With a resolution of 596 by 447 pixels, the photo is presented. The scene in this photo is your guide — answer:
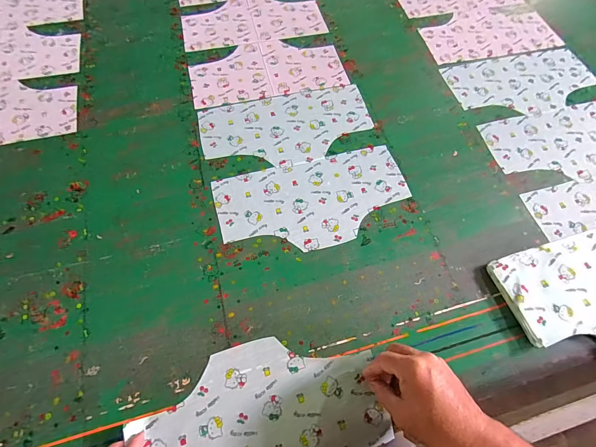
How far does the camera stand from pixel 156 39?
29.48 inches

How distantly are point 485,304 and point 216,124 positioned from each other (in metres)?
0.556

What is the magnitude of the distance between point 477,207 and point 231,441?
0.521 m

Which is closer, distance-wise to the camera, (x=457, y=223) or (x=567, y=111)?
(x=457, y=223)

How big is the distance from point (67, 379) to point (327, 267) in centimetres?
38.5

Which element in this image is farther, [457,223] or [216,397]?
[457,223]

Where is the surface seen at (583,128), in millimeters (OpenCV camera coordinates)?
(576, -191, 667)

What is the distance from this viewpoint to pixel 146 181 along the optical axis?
22.79 inches

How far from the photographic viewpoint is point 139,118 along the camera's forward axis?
640 millimetres

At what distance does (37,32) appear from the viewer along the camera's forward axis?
75.5 centimetres

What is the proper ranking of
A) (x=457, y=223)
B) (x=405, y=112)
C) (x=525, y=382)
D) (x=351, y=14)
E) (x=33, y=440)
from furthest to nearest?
(x=351, y=14) > (x=405, y=112) > (x=457, y=223) > (x=525, y=382) > (x=33, y=440)

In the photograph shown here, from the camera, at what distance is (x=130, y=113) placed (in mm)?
646

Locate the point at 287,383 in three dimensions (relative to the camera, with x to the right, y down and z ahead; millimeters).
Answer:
(-14, 214, 442)

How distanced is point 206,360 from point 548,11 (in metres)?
1.204

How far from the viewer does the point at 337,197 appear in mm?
572

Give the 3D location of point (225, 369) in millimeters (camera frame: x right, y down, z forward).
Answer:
(-97, 197, 447)

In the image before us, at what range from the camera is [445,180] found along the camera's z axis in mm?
598

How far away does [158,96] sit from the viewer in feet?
2.190

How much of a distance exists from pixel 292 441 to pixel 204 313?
0.203 m

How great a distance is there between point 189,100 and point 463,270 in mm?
595

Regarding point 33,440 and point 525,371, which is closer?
point 33,440

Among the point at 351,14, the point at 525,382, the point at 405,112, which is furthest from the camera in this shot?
the point at 351,14

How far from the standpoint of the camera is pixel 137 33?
0.758 meters
